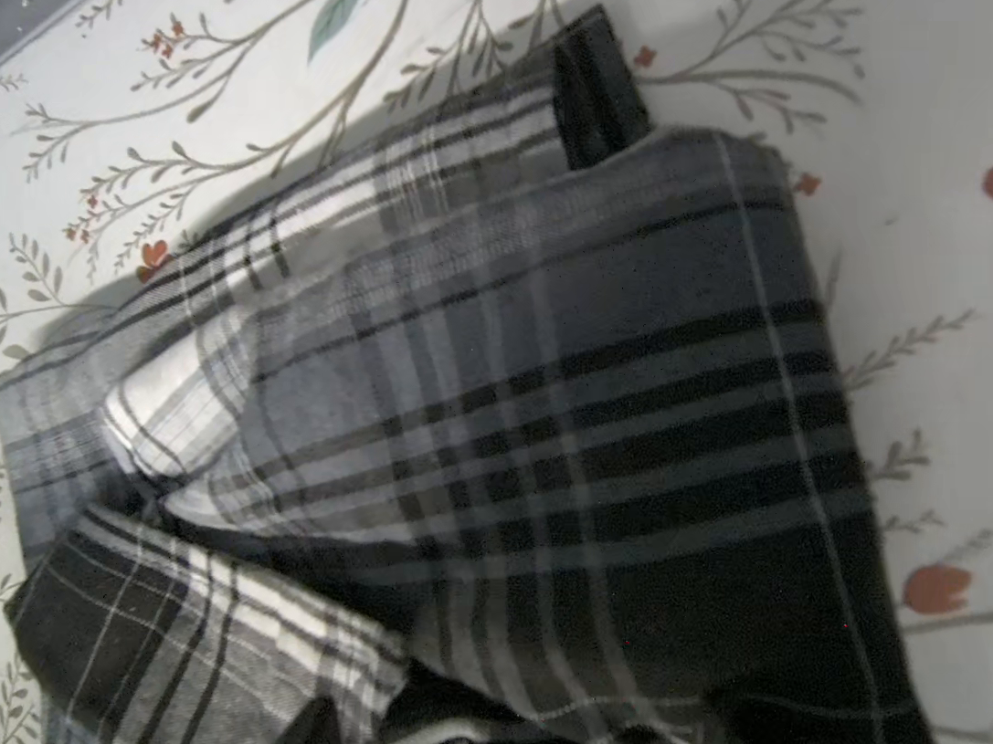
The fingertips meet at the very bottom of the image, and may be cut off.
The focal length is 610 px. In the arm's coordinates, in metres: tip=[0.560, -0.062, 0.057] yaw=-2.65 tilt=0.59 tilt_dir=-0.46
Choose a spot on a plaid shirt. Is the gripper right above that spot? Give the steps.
Plaid shirt: at (442, 464)
Where the gripper would land: (547, 712)
Gap right in the image ≈ -0.020 m
Gap up in the image ≈ 0.038 m
Image right, in the arm's axes = (cos(yaw), sin(yaw)) = (cos(-2.65), sin(-2.65)) = (-0.882, -0.472)
Image up, in the arm's axes = (-sin(yaw), cos(yaw)) = (0.472, -0.882)
Move = gap right × image right + gap up × image up = -0.020 × (-0.882, -0.472) + 0.038 × (0.472, -0.882) = (0.036, -0.024) m
Goal = tip + move = (0.560, -0.062) + (0.036, -0.024) = (0.596, -0.086) m
Distance to move = √(0.036² + (-0.024)²) = 0.043 m
Lined up (within 0.02 m)? 0.043 ≥ 0.02, so no
